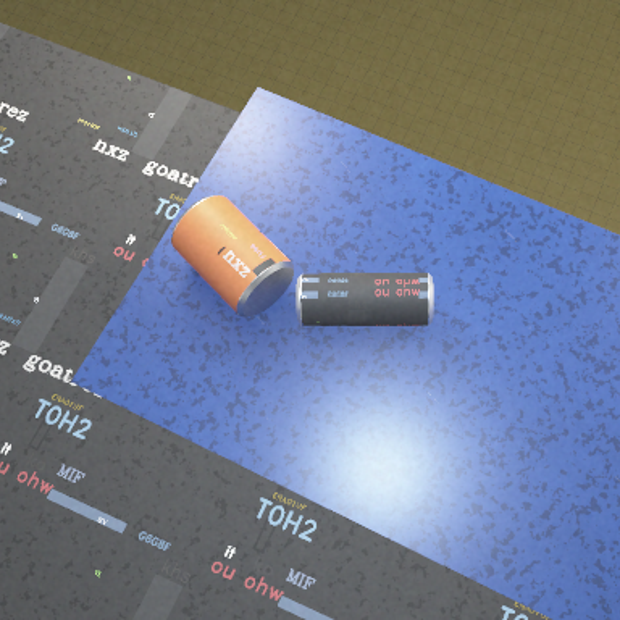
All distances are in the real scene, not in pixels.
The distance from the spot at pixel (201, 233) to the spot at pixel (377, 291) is 18 centimetres.
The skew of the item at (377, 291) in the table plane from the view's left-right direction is 2°.
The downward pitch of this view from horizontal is 68°.
